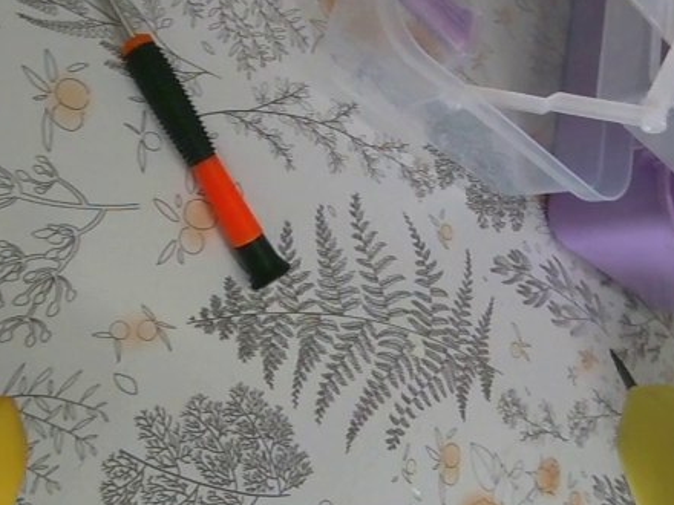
From the wrist camera's view, which side of the purple handle faces toward the gripper: right or left? -> left
If the robot was trying to centre the purple handle, did its aim overshoot to the right? -> no
